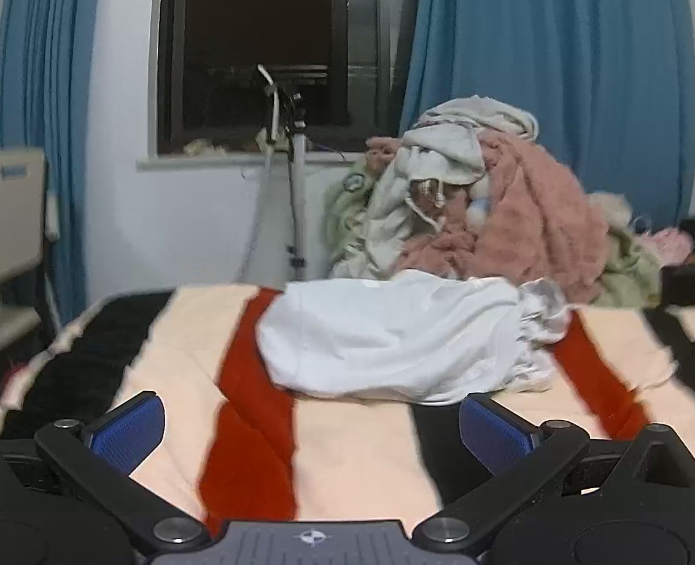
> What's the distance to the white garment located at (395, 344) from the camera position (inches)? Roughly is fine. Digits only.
18
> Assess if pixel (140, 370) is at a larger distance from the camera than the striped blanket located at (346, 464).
yes
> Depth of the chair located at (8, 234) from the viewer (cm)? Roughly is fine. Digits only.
98
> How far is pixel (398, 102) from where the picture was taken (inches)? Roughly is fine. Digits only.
66
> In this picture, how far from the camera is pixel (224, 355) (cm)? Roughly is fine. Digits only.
46
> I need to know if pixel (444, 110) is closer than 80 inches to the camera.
yes
